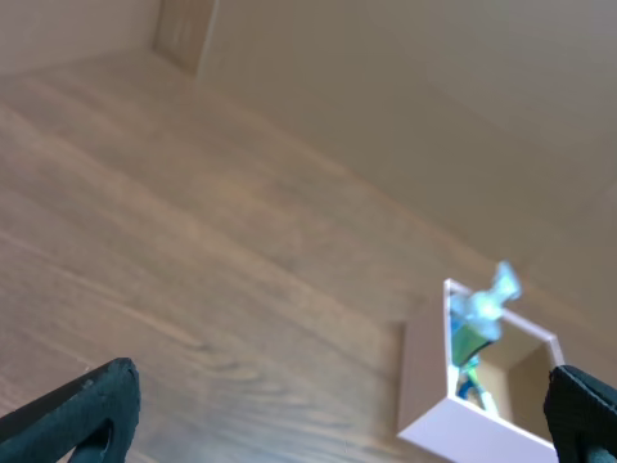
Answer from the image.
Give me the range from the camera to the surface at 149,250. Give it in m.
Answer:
0.521 m.
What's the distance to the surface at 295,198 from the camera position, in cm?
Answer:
72.4 cm.
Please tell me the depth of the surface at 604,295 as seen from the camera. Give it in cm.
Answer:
84.6 cm.
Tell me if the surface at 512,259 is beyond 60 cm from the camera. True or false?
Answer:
True.
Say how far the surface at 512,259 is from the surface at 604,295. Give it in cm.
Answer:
21.6 cm.
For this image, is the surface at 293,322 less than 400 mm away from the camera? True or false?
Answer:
False.
